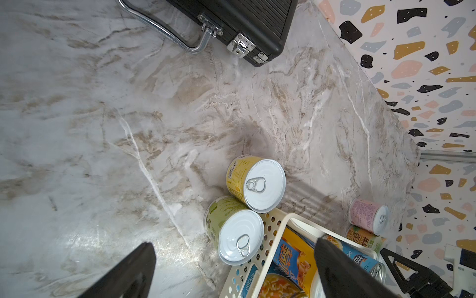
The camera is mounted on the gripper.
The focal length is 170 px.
distance gripper fingertips→the briefcase (cm)? Digits only. 22.9
Estimate how far the yellow can located at (255,175) sits to the left or right of the gripper tips. In cm, please. right: 2.9
my fingertips and the green can located at (233,227), less than 30 centimeters apart? Return a boolean. true
camera to the yellow can located at (255,175) distance pls
In cm, please. Digits only. 23.5
